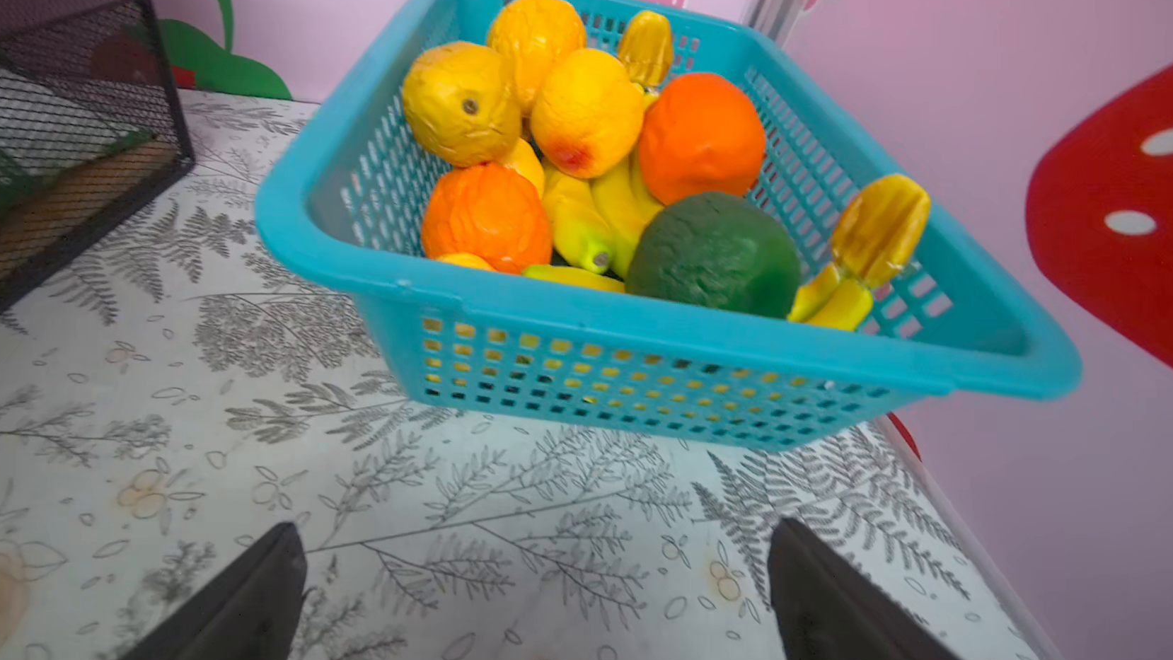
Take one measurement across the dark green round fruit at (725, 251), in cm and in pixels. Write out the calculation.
Actual span ≈ 6.0 cm
Opposite edges: (641, 237), (799, 264)
Span in pixels = √((799 − 641)² + (264 − 237)²) = 160 px
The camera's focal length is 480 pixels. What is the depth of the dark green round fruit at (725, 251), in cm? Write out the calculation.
Distance = focal length × actual span / span in pixels = 480 × 6.0 / 160 = 18.0 cm
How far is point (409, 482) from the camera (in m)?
0.191
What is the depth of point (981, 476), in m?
0.269
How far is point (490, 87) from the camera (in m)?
0.201
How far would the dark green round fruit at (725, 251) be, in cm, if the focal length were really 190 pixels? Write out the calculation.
Distance = focal length × actual span / span in pixels = 190 × 6.0 / 160 = 7.1 cm
